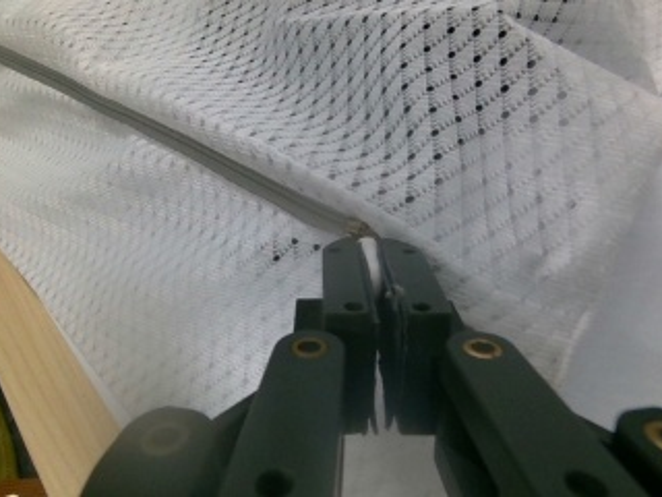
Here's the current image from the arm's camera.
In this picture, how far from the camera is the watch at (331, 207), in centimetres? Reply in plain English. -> I can't find the watch in this picture.
Say whether the zipper strip at (149, 129) is located less than 30 centimetres from the camera that shot this. -> Yes
Say the depth of the spot at pixel (149, 288). Give it in centimetres. Reply in plain English. -> The depth at the spot at pixel (149, 288) is 17.5 centimetres.
